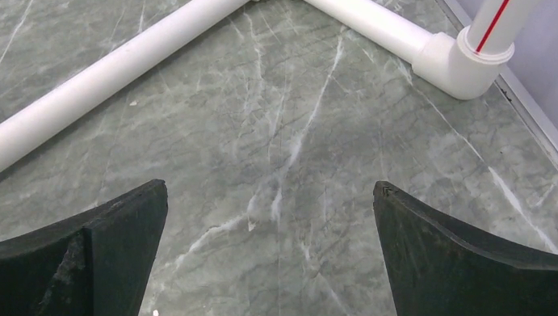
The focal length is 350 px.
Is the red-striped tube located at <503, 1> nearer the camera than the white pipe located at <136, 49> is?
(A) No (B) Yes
B
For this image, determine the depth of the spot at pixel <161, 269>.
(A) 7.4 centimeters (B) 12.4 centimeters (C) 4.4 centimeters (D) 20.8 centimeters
D
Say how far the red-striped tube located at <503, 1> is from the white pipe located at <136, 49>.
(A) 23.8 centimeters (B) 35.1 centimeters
A
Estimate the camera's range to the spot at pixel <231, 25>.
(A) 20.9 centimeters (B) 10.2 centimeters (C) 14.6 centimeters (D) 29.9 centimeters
D
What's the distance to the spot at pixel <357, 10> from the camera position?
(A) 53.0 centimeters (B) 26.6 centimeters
B
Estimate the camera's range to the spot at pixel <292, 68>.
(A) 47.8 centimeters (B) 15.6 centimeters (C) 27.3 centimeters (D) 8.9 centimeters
C
